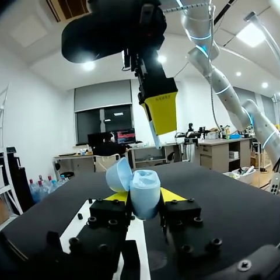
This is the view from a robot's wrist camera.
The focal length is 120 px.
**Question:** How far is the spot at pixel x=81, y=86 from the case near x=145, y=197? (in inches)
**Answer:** Approx. 133.2 in.

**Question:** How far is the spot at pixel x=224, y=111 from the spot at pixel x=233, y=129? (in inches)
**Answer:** Approx. 21.6 in.

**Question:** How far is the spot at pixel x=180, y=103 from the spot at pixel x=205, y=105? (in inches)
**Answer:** Approx. 26.1 in.

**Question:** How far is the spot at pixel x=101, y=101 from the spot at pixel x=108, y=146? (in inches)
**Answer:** Approx. 57.9 in.

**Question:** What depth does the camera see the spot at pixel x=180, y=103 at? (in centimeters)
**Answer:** Approx. 270.2 cm.

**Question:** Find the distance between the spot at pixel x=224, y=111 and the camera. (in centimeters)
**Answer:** Approx. 261.8 cm.

